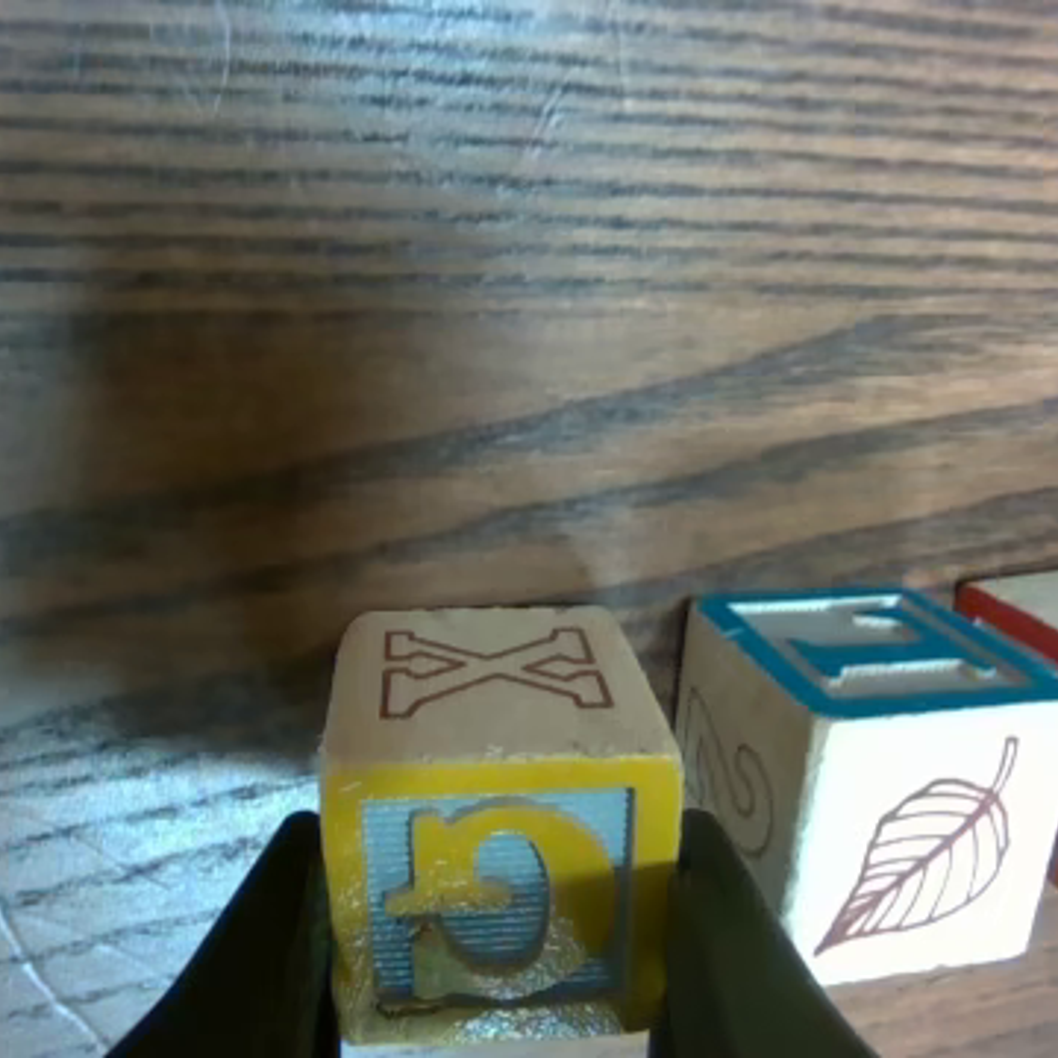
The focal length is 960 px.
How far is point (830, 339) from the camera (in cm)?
10.5
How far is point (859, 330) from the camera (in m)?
0.105
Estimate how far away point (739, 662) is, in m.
0.098
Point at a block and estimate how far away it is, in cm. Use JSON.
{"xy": [501, 762], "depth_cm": 7.7}
